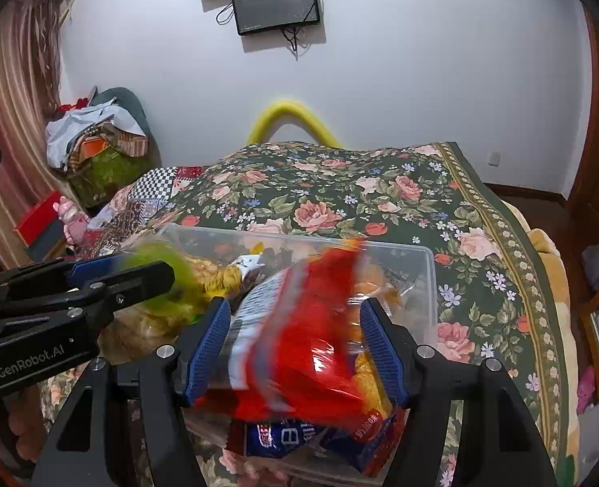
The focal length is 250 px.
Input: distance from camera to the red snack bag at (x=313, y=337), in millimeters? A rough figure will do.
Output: About 96 mm from the camera.
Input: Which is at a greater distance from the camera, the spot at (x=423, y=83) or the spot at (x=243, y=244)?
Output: Looks like the spot at (x=423, y=83).
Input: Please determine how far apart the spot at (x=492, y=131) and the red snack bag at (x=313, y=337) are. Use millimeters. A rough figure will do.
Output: That's roughly 1606 mm.
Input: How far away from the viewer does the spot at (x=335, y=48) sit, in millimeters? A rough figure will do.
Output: Depth: 911 mm.
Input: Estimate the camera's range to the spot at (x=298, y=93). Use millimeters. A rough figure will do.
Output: That's 1101 mm.
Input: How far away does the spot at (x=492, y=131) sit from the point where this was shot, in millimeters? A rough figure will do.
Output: Roughly 1008 mm.
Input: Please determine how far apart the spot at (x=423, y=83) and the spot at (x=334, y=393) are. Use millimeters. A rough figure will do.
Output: That's roughly 1368 mm.
